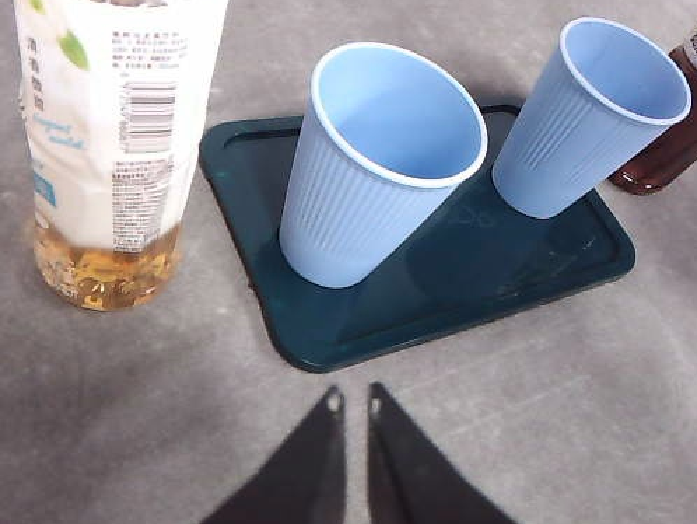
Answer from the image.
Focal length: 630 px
straight-line distance the light bottle @ column 109, row 98 to the tray @ column 531, row 286: 11.3 inches
further back: the light bottle @ column 109, row 98 or the tray @ column 531, row 286: the tray
camera-to-surface at column 338, row 63 distance: 11.1 inches
distance camera to the surface at column 678, row 393: 15.4 inches
